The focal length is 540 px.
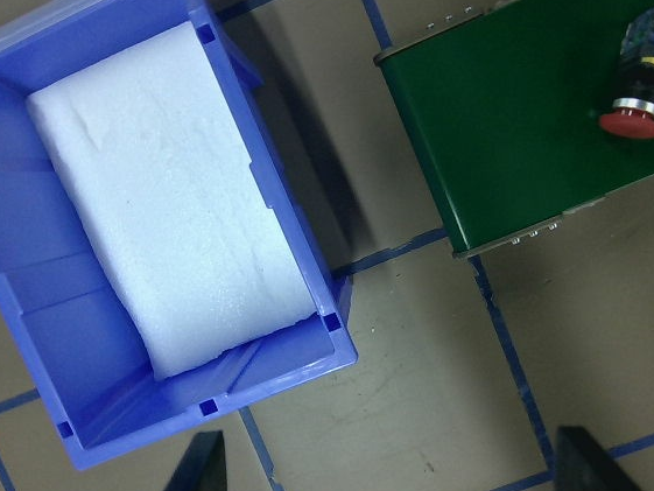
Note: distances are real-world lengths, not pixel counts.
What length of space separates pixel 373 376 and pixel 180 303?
178 millimetres

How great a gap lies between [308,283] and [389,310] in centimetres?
15.1

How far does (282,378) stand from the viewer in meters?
0.345

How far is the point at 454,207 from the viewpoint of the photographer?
1.292ft

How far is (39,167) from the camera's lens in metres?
0.437

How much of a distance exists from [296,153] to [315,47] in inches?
3.51

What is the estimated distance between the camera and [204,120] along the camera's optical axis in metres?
0.435

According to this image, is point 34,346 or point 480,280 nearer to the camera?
point 34,346

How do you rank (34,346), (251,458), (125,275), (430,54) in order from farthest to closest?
(251,458) → (125,275) → (430,54) → (34,346)

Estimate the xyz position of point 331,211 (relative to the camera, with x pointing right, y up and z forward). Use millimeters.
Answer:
(4, 29, 464)

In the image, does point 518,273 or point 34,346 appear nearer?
point 34,346

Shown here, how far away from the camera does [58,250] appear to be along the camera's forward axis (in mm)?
419

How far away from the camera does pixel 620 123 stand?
1.194 feet

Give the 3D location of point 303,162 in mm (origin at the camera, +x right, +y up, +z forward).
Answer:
(-20, 71, 461)

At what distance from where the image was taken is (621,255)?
17.67 inches

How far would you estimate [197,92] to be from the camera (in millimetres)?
433

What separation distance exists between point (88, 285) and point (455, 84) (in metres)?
0.320

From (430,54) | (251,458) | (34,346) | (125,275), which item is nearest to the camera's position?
(34,346)

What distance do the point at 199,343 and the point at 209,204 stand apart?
115mm

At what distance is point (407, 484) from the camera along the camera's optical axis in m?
0.484

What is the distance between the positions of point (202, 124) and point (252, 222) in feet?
0.288

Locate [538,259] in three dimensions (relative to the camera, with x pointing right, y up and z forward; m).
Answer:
(0.180, -0.012, 0.454)

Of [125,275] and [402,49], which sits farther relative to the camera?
[125,275]
